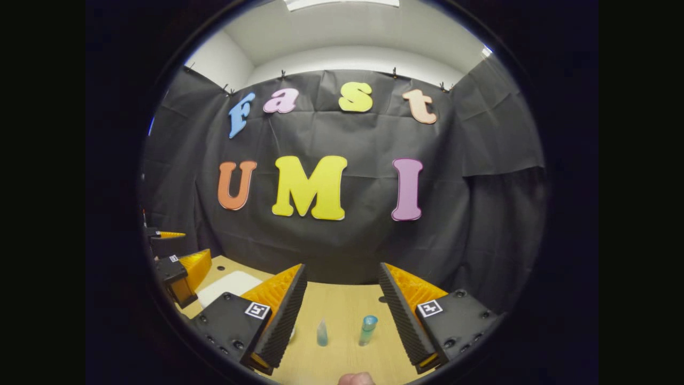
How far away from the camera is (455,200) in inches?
32.28

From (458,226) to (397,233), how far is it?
0.368m

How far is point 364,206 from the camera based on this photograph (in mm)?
835

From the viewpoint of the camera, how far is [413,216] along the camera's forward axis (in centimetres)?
82.0

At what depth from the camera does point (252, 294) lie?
0.093 m

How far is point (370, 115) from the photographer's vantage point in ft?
2.719

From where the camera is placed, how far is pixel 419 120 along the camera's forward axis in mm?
824

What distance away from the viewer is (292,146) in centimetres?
86.1

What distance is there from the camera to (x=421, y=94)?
2.683ft

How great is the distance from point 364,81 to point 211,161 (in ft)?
3.900

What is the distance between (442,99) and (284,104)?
1050 mm

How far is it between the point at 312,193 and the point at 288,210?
159mm

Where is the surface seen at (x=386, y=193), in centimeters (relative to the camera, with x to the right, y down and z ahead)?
(22.8, -8.7, 82.5)

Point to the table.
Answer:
(342, 304)

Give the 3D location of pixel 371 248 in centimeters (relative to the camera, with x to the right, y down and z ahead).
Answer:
(16.1, 22.6, 84.8)
